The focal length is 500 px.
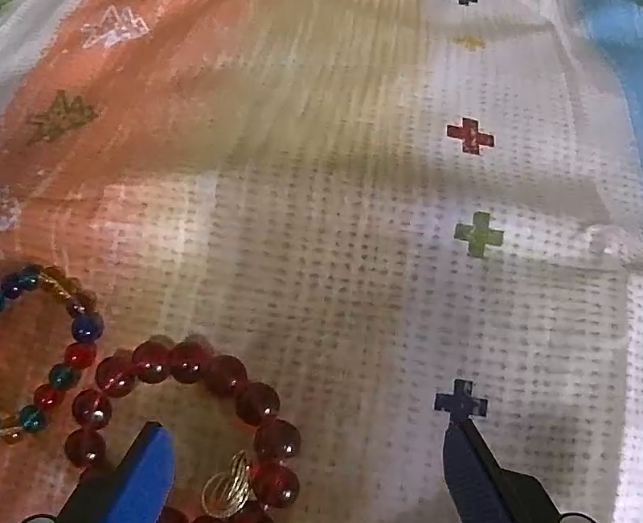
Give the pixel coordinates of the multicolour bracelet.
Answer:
[27,347]

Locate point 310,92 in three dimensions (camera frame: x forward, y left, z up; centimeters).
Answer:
(20.2, 0.4, 7.2)

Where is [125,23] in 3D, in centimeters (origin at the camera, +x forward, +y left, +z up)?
(23.8, 10.7, 13.5)

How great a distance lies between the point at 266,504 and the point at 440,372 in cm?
6.5

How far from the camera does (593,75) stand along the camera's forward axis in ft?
0.71

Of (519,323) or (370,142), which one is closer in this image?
(519,323)

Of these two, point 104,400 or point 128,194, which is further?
point 128,194

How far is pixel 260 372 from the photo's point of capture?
14.8 centimetres

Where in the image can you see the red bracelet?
(189, 437)

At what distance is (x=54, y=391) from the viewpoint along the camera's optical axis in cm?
14.5

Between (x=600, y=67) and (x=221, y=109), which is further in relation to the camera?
(x=600, y=67)

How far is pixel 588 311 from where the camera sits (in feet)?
0.47

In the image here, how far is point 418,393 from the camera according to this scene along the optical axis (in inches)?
5.57

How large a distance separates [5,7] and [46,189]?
0.688 feet

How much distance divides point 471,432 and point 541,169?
0.12 metres

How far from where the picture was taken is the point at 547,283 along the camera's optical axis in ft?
0.49

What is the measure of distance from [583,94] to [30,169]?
25.6 centimetres

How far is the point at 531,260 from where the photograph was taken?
0.505 ft

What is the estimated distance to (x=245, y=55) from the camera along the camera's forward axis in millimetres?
218
